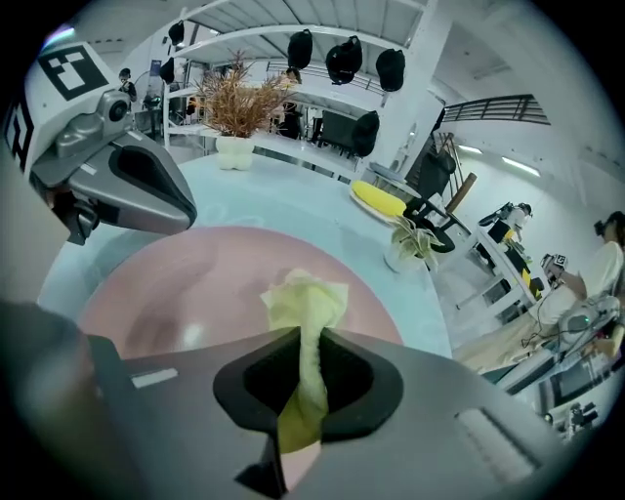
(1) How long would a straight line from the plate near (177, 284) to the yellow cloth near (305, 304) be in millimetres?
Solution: 114
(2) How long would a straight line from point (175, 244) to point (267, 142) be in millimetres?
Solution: 1143
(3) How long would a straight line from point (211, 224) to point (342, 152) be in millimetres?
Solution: 1969
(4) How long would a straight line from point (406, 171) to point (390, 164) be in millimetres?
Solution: 2350
